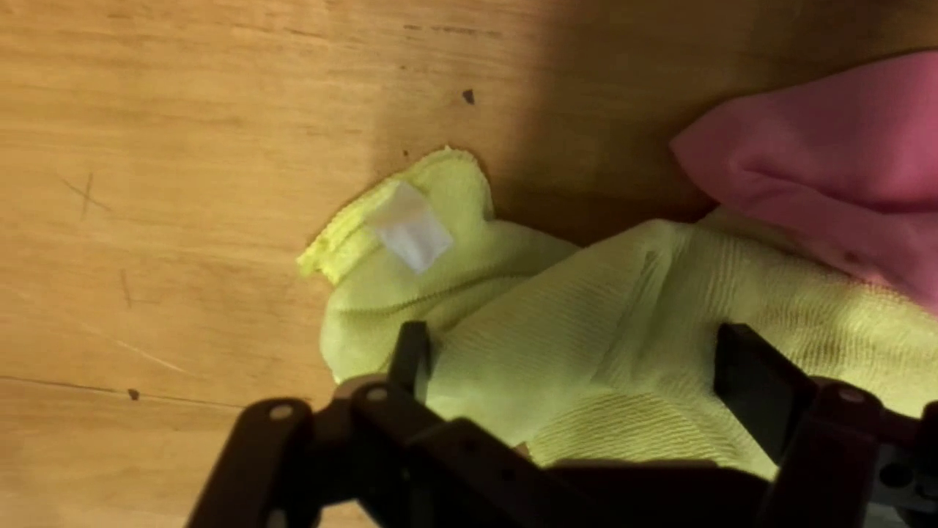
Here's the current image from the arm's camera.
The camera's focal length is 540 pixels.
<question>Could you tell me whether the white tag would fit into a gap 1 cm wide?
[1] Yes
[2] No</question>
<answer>[2] No</answer>
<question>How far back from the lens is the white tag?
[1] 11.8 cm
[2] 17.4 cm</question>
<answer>[2] 17.4 cm</answer>
